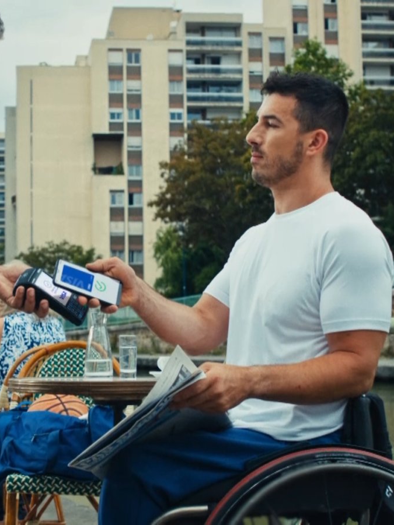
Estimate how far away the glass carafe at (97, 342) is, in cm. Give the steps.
Endpoints: (99, 307), (99, 377)
Actual span ≈ 30.4 cm
Span in the image = 377 - 307 = 70 px
Focal length ≈ 1010 px
Depth = focal length × actual span / span in the image = 1010 × 30.4 / 70 = 438.6 cm
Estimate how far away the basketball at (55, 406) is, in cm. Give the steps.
Endpoints: (33, 401), (89, 409)
Actual span ≈ 26.8 cm
Span in the image = √((89 - 33)² + (409 - 401)²) = 57 px
Depth = focal length × actual span / span in the image = 1010 × 26.8 / 57 = 474.9 cm
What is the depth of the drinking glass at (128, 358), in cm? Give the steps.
Endpoints: (127, 334), (129, 377)
Actual span ≈ 19.4 cm
Span in the image = √((129 - 127)² + (377 - 334)²) = 43 px
Depth = focal length × actual span / span in the image = 1010 × 19.4 / 43 = 455.7 cm
